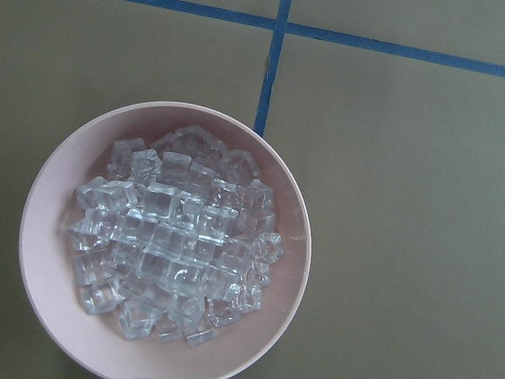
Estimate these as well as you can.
Q1. How far is the ice at 174,163 from me, looking through this camera?
A1. roughly 33.8cm

Q2. How far is the pink bowl from me, looking through this camera?
A2. roughly 31.6cm

Q3. I need the width of the ice at 174,163.
A3. roughly 2.0cm

